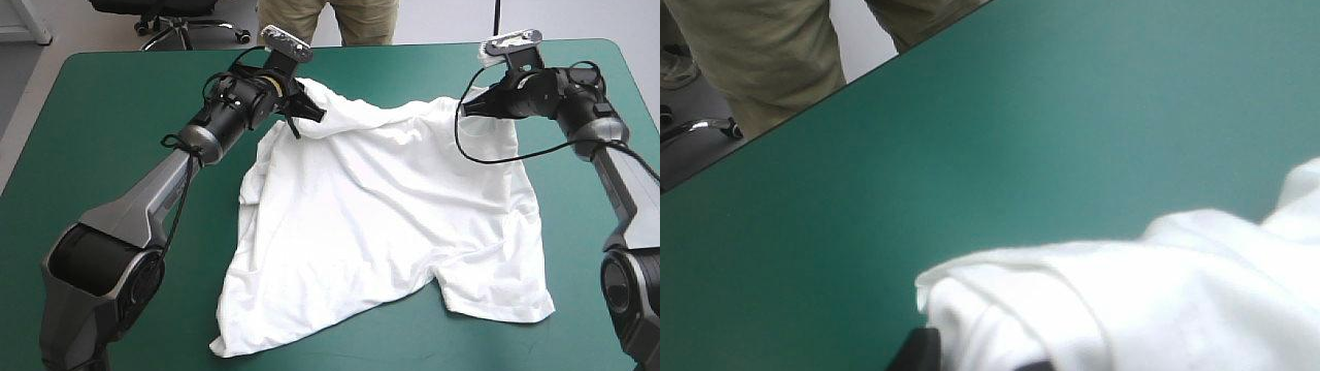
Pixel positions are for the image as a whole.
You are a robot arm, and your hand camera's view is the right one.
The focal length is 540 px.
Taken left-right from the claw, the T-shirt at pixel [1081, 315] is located 0.02 metres to the right.
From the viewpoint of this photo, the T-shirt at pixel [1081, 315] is 0.11 metres away.
